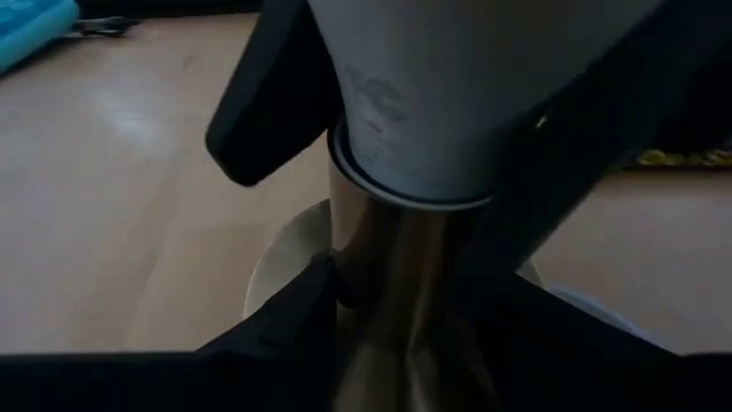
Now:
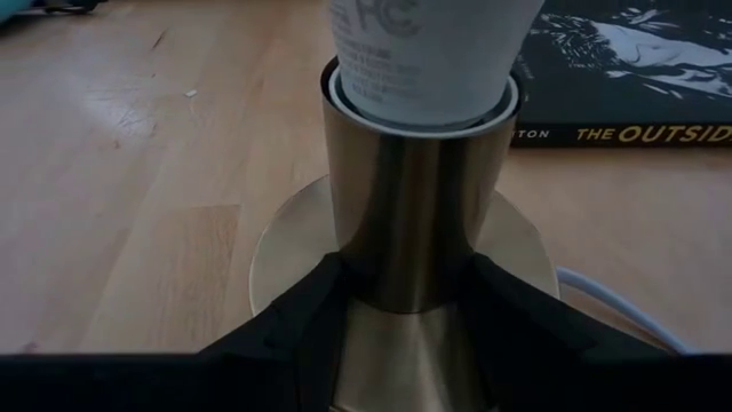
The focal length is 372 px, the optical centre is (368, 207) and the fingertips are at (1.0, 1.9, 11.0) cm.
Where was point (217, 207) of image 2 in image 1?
[245, 226]
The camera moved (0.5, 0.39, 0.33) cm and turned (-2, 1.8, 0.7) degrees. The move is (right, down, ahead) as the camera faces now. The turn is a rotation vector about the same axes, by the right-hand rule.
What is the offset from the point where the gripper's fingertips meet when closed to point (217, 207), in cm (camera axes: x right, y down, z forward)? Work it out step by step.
Match in image 1: (245, 226)
Lens distortion: small
With the camera's turn undone = (245, 226) rotated by (2, -1.8, -0.7) degrees = (232, 215)
Shift in x = 232 - 217 = 15 px
Pixels from centre = 232 - 368 = -136 px
Depth = (focal length · move right - pixels from centre · move ahead) / shift = (372 · 0.5 - (-136) · 0.33) / 15 = (186 - (-44.88)) / 15 = 230.88 / 15 = 15.4 cm
Right of the camera = (x - centre x) · depth / focal length = (217 - 368) · 15.4 / 372 = -6.3 cm
Down from the camera = (y - centre y) · depth / focal length = (207 - 207) · 15.4 / 372 = 0.0 cm
Offset = (right, down, depth) - fingertips = (-6.3, 0.0, 15.4) - (1.0, 1.9, 11.0) = (-7.3, -1.9, 4.4) cm
Between the fingers? no
